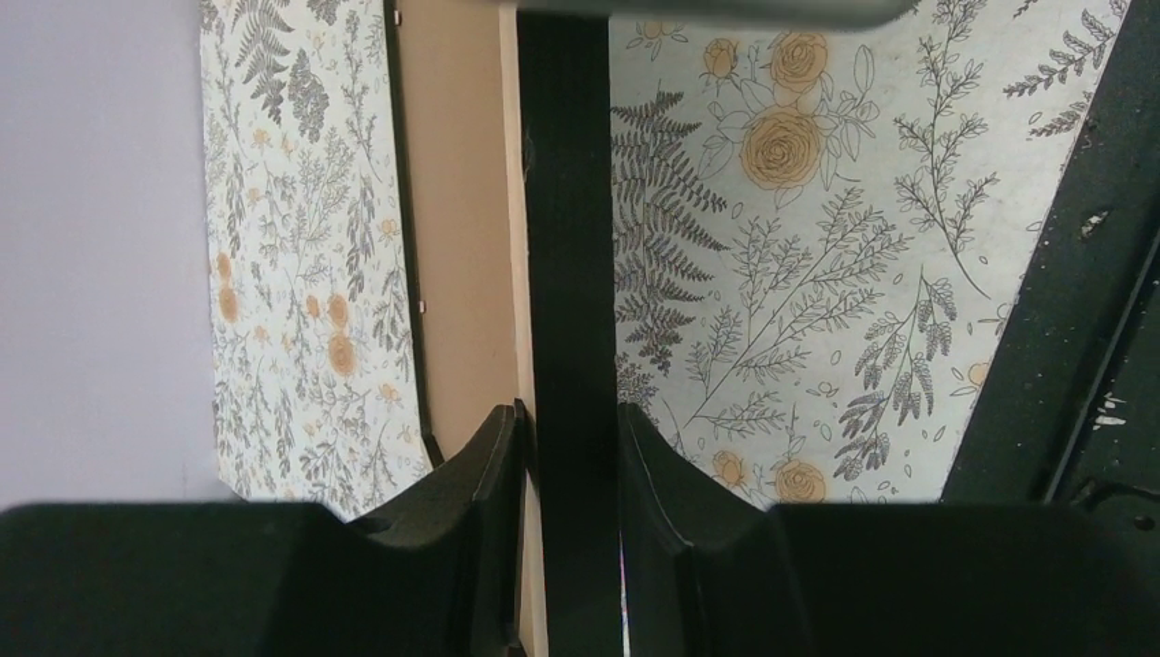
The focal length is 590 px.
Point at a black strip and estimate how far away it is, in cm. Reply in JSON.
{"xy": [561, 41], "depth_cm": 11.1}
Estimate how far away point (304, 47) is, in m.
0.48
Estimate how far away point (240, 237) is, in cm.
59.1
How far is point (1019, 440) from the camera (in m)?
0.25
